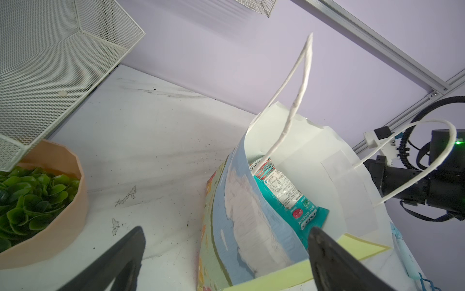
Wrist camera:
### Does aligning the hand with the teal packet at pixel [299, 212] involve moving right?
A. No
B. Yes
B

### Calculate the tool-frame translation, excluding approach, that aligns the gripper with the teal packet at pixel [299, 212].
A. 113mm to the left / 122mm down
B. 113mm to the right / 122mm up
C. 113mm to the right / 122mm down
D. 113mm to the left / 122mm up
C

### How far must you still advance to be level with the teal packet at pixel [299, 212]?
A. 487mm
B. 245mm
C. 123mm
C

